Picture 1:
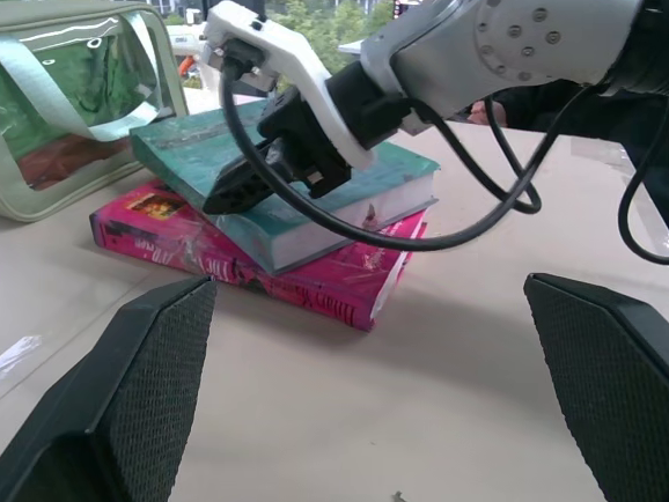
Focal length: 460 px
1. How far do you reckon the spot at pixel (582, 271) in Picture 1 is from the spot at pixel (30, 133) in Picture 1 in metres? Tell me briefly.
Roughly 0.449 m in a straight line.
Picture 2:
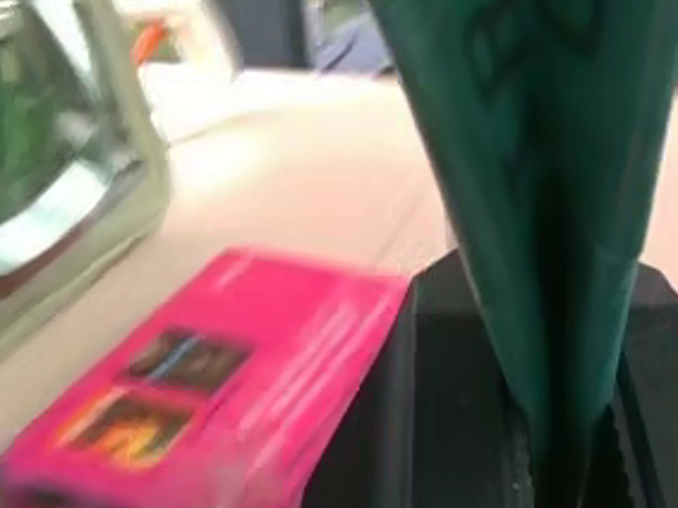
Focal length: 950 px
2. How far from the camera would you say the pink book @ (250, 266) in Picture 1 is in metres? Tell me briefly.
I'd estimate 0.299 m.
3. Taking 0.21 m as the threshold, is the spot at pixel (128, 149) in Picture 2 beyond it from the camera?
Yes
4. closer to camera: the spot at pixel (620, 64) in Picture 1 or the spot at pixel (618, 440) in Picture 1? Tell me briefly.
The spot at pixel (618, 440) in Picture 1 sits closer.
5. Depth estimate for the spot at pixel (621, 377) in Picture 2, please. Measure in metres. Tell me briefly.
Somewhere near 0.068 m.
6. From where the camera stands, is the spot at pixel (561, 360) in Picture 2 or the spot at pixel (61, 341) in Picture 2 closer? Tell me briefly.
It's the spot at pixel (561, 360) in Picture 2.
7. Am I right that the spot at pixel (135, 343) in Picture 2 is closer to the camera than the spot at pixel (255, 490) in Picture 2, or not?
No
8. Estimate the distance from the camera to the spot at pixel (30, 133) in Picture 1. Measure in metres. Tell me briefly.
Approximately 0.371 m.
